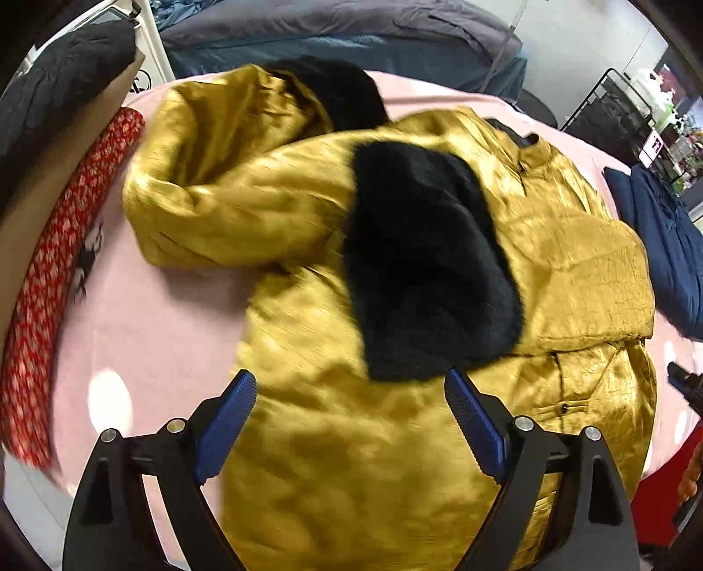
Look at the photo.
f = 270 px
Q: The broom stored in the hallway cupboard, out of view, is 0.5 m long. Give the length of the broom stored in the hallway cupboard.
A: The broom in the hallway cupboard is 0.5 m long.
Q: dist pixel (254, 242) to the pink cloth at (167, 316)? A rough figure will do. Use a full sentence.
A: The vector from pixel (254, 242) to the pink cloth at (167, 316) has a length of 0.12 m.
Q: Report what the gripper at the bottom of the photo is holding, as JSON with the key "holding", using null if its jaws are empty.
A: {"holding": null}
Q: Next: pixel (360, 100) or pixel (254, 242), which is closer to the camera? Use a full sentence.
A: Comparing how far pixel (360, 100) and pixel (254, 242) are from the camera, the nearer is pixel (254, 242).
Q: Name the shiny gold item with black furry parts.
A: A jacket or coat
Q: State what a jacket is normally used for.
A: Wearing to keep warm
